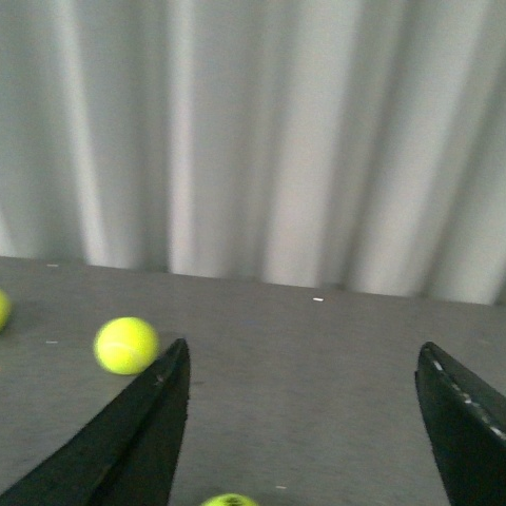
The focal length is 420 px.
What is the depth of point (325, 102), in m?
0.56
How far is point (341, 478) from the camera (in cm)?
41.5
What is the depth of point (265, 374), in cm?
52.6
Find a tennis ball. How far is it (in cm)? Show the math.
Location: (127, 342)
Edge pixels: (94, 346), (158, 346)
Apparent size = 158 - 94 = 64 px
True size: about 7.3 cm
Depth = focal length * true size / apparent size = 420 * 7.3 / 64 = 47.9 cm
